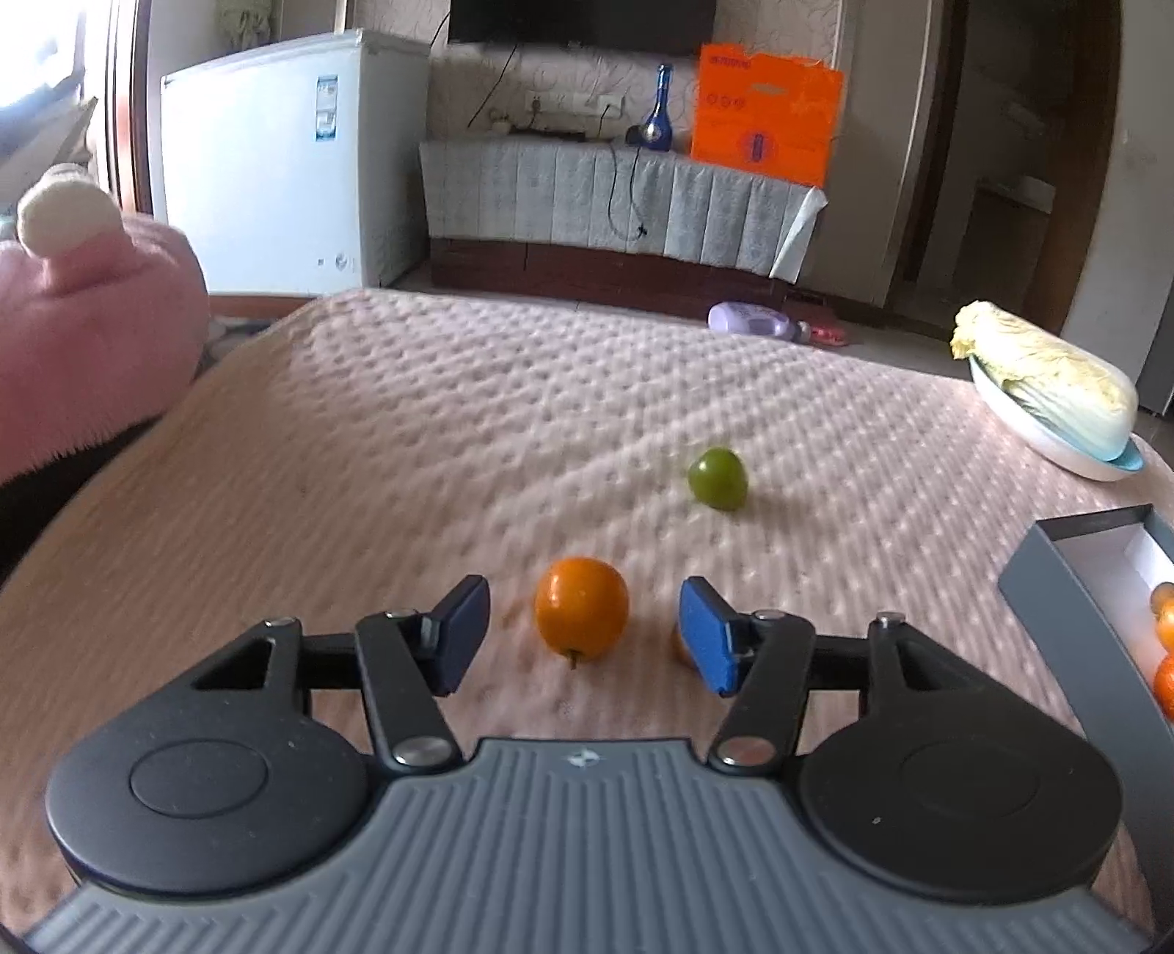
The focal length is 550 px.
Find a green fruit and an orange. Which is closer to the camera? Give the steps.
Green fruit: pixel (717, 479), depth ≈ 24.2 cm
Orange: pixel (582, 615), depth ≈ 16.8 cm
Compare the depths: 16.8 < 24.2
Answer: orange
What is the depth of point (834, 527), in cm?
24.6
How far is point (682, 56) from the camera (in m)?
1.460
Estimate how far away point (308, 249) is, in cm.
143.6
